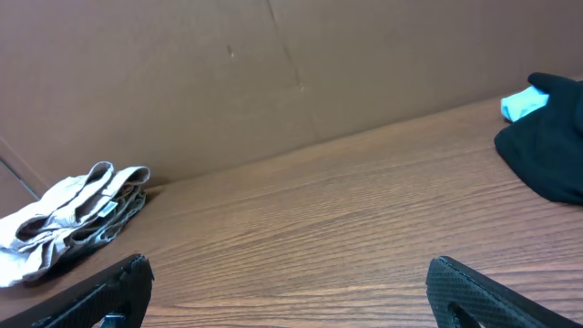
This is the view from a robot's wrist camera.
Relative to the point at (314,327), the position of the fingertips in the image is higher.
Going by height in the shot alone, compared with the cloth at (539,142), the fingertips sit lower.
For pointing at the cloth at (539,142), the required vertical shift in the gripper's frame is down.
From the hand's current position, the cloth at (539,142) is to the right.
